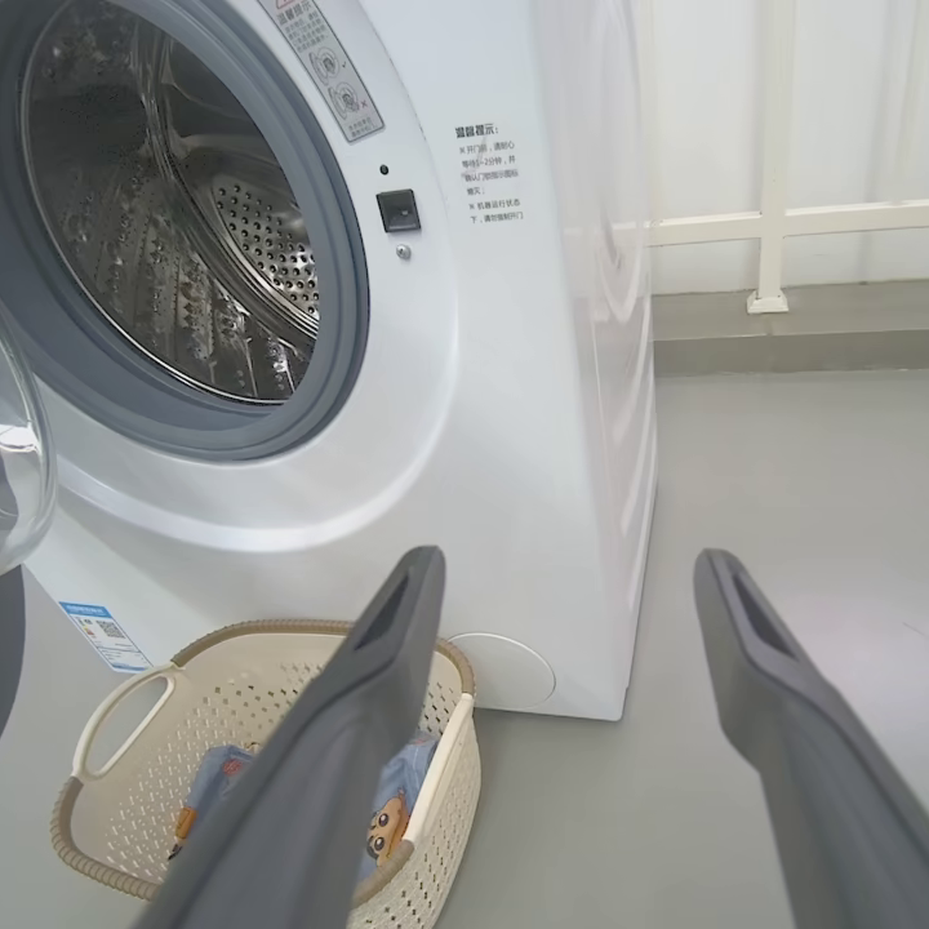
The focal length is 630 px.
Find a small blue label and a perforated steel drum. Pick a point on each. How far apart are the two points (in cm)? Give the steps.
Small blue label: pixel (101, 631), depth ≈ 67.2 cm
Perforated steel drum: pixel (164, 234), depth ≈ 71.8 cm
Difference in the image plane ≈ 44.9 cm
Depth difference = 71.8 − 67.2 = 4.6 cm
Total distance = √(difference in the image plane² + depth difference²) = √(44.9² + 4.6²) = 45.1 cm
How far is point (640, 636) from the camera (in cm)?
68.9
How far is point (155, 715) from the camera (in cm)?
53.3
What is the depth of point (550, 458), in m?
0.416
